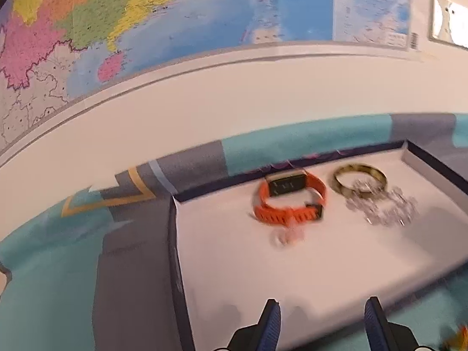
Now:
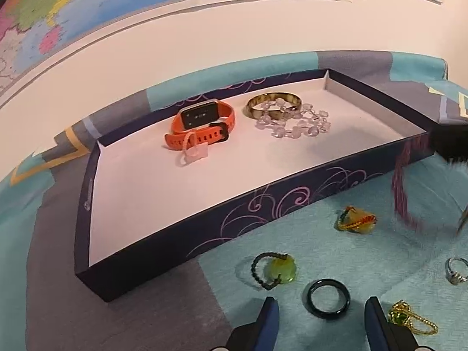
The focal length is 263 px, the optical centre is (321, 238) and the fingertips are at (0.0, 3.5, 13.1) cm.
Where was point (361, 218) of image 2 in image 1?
[461, 331]
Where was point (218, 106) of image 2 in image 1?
[307, 179]
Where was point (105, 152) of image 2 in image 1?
[181, 210]
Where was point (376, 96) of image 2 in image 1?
[455, 179]
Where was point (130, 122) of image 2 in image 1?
[209, 182]
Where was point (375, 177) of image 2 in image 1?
[462, 275]
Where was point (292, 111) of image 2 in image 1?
[380, 193]
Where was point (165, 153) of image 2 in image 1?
[253, 225]
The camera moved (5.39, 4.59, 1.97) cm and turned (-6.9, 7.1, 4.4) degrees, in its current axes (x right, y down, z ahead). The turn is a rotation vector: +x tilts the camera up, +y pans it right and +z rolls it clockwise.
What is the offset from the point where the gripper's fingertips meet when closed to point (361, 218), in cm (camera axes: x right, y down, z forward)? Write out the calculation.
Match in image 1: (461, 331)
Lens distortion: too large to triangulate
Depth by eye ≈ 15.8 cm
Right of the camera = (x - centre x) * depth / focal length = (361 - 321) * 15.8 / 263 = 2.4 cm
Down from the camera = (y - centre y) * depth / focal length = (218 - 238) * 15.8 / 263 = -1.2 cm
From the fingertips = (right, down, depth) - fingertips = (2.4, -1.2, 15.8) - (0.0, 3.5, 13.1) = (2.4, -4.7, 2.7) cm
Between the fingers? no
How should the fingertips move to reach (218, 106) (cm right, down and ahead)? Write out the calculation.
Match in image 1: (307, 179)
Lens distortion: too large to triangulate
Depth by eye ≈ 23.2 cm
Right of the camera ≈ -10.6 cm
Down from the camera ≈ -13.7 cm
From the fingertips = (right, down, depth) - fingertips = (-10.6, -13.7, 23.2) - (0.0, 3.5, 13.1) = (-10.6, -17.2, 10.1) cm
Between the fingers? no
